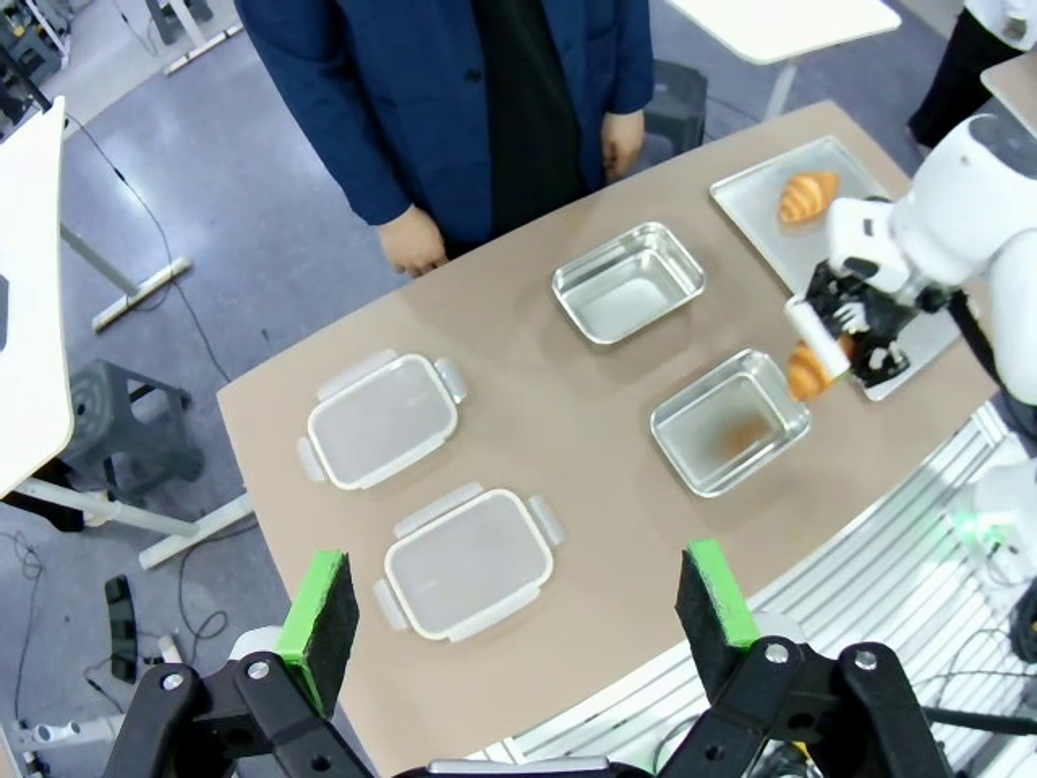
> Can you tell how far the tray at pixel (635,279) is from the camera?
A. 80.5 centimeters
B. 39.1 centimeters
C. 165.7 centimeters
A
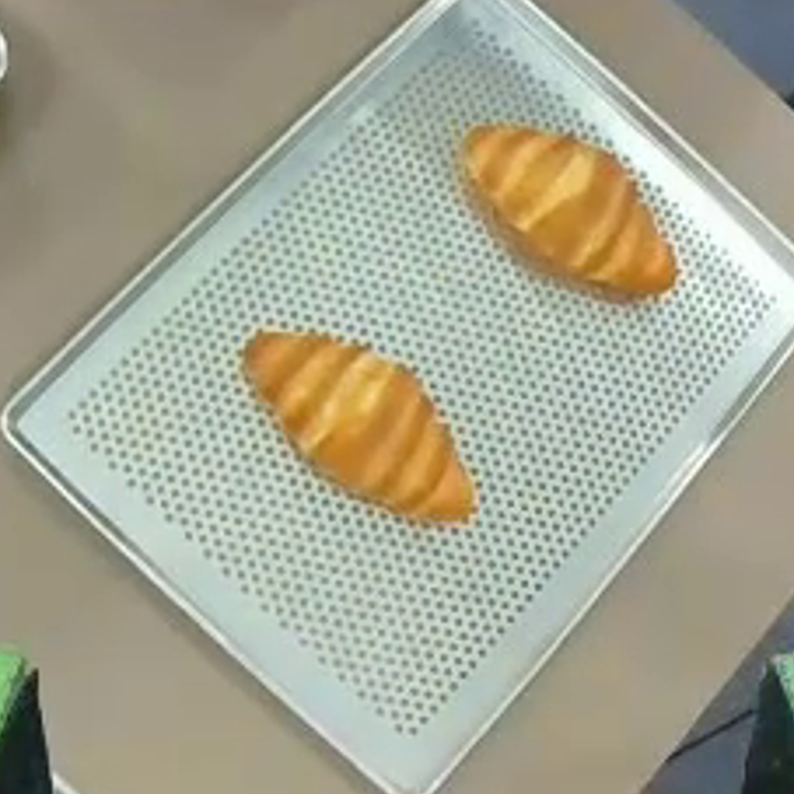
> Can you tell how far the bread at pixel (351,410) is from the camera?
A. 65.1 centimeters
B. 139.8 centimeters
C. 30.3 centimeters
A
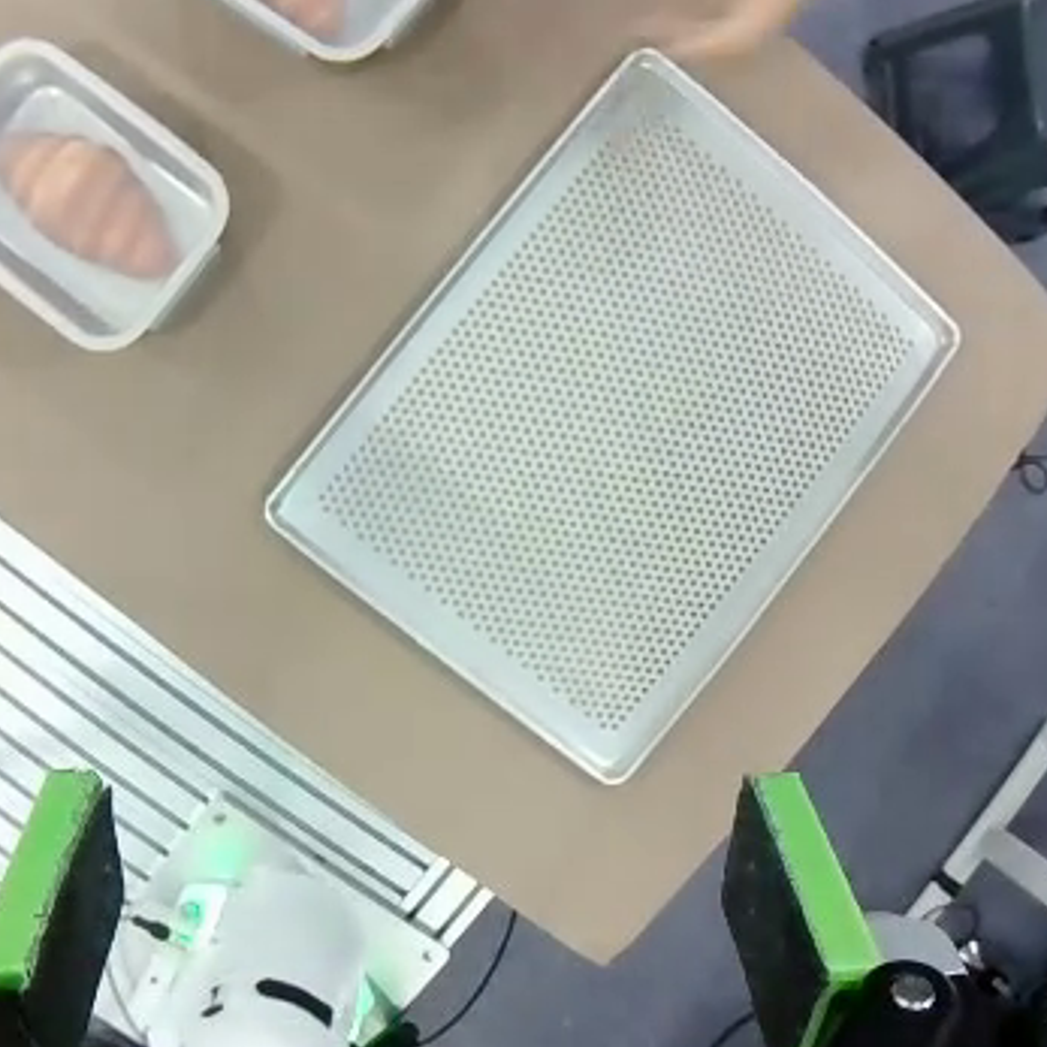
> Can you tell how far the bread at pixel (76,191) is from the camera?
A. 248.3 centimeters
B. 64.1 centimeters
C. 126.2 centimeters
B
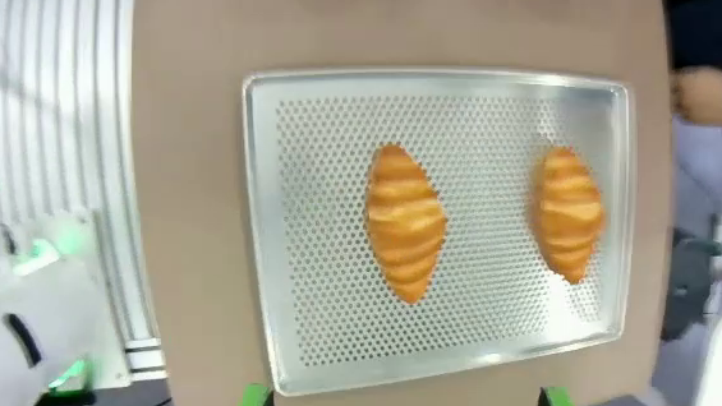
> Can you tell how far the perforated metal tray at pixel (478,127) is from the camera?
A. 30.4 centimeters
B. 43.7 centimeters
B
